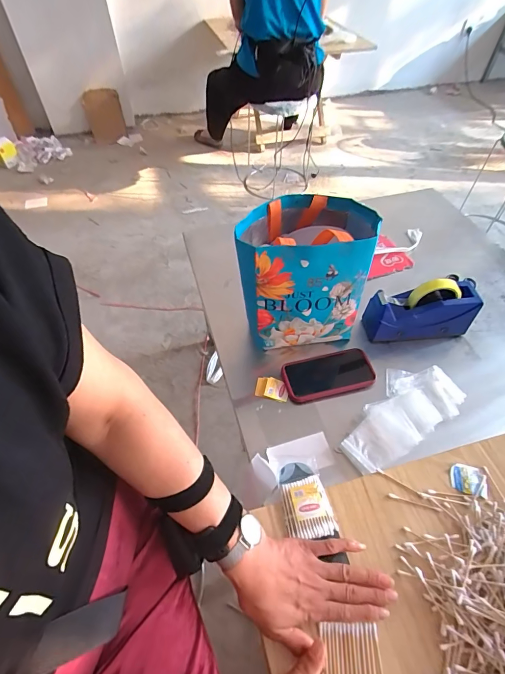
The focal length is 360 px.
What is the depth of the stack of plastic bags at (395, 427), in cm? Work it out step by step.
Opposite edges: (344, 454), (447, 375)
Real span ≈ 23.0 cm
Apparent span = √((447 - 344)² + (454 - 375)²) = 130 px
Distance = focal length · real span / apparent span = 360 · 23.0 / 130 = 63.7 cm
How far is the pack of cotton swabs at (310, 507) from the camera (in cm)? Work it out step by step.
Opposite edges: (298, 480), (317, 539)
Real span ≈ 8.4 cm
Apparent span = √((317 - 298)² + (539 - 480)²) = 62 px
Distance = focal length · real span / apparent span = 360 · 8.4 / 62 = 48.8 cm
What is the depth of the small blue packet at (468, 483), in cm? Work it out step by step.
Opposite edges: (449, 481), (487, 481)
Real span ≈ 5.4 cm
Apparent span = 487 - 449 = 38 px
Distance = focal length · real span / apparent span = 360 · 5.4 / 38 = 51.2 cm
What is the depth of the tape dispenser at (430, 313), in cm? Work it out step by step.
Opposite edges: (362, 326), (482, 300)
Real span ≈ 24.3 cm
Apparent span = √((482 - 362)² + (326 - 300)²) = 123 px
Distance = focal length · real span / apparent span = 360 · 24.3 / 123 = 71.1 cm
